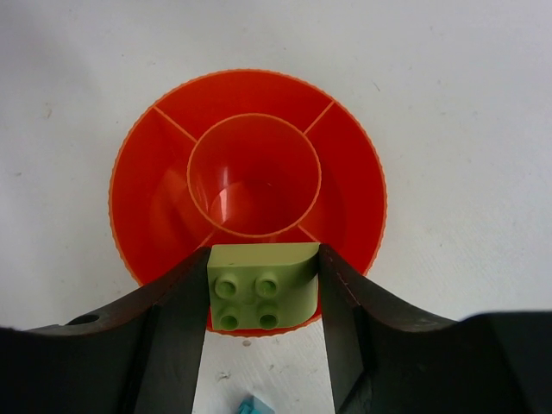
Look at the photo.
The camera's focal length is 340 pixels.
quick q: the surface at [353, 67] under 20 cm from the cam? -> Nope.
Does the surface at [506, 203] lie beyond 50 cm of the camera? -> Nope.
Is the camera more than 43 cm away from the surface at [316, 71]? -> Nope.
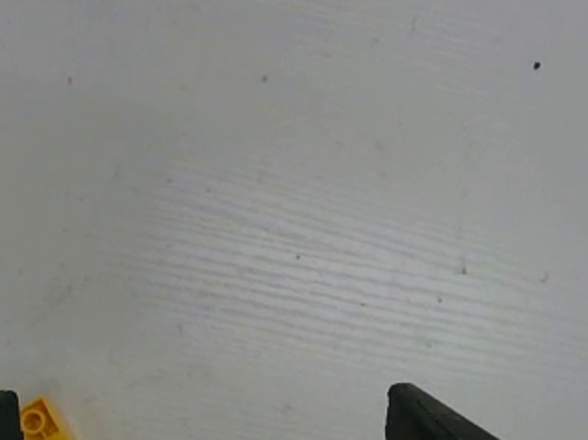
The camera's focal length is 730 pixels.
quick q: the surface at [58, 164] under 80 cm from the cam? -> Yep.
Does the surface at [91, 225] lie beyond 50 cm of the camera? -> Nope.
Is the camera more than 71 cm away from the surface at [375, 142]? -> Nope.
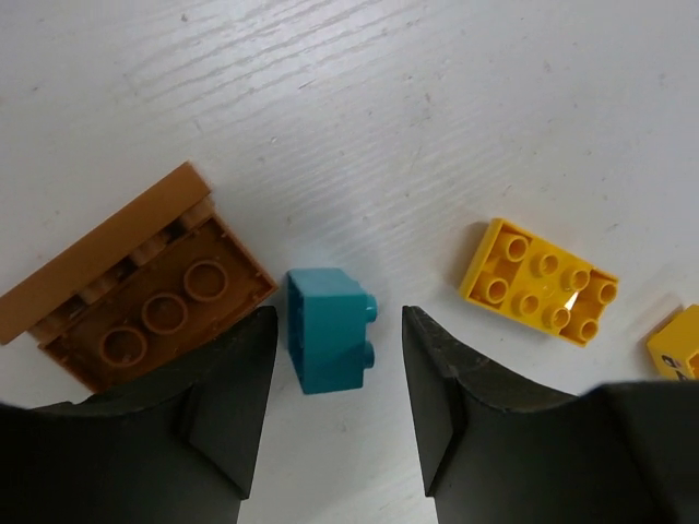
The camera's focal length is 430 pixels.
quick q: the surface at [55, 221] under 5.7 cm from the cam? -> Nope.
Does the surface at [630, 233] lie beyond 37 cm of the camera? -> Nope.
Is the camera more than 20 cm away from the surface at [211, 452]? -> Nope.
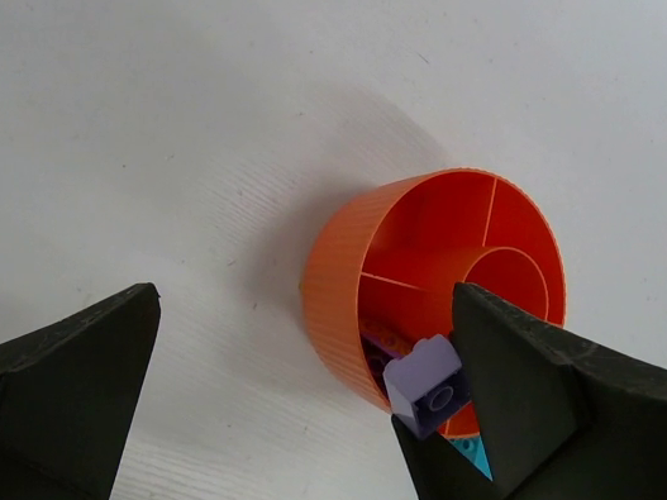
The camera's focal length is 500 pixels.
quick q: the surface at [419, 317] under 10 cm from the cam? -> Nope.
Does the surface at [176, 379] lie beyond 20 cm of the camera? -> Yep.
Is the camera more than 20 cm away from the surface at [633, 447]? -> Nope.
